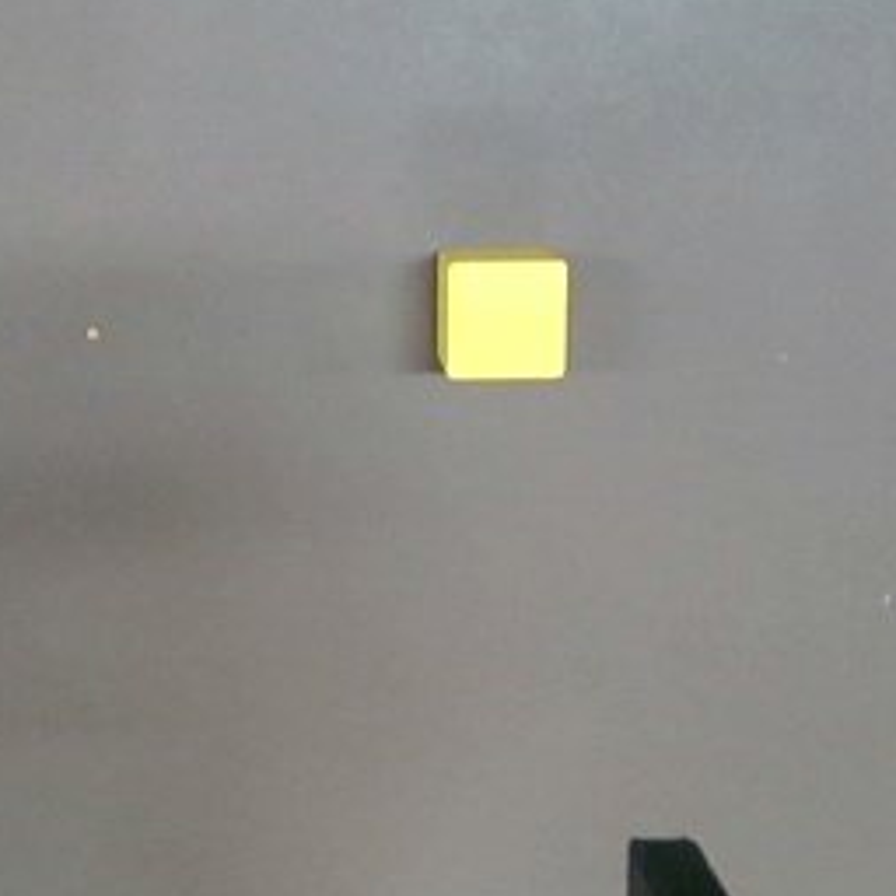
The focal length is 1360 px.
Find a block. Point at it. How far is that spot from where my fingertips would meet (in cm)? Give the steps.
Where the fingertips would meet: at (231, 869), depth: about 16.4 cm
Block: at (505, 316), depth: about 56.1 cm
Ahead = object depth - fingertip depth = 56.1 - 16.4 = 39.7 cm
Right of the fingertips: about 8.7 cm
Down from the fingertips: about -8.4 cm
Distance = sqrt(ahead^2 + right^2 + down^2) = sqrt(39.7^2 + 8.7^2 + (-8.4)^2) = 41.5 cm
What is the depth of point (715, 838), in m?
0.663
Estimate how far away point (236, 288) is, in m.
0.608
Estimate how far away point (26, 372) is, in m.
0.618
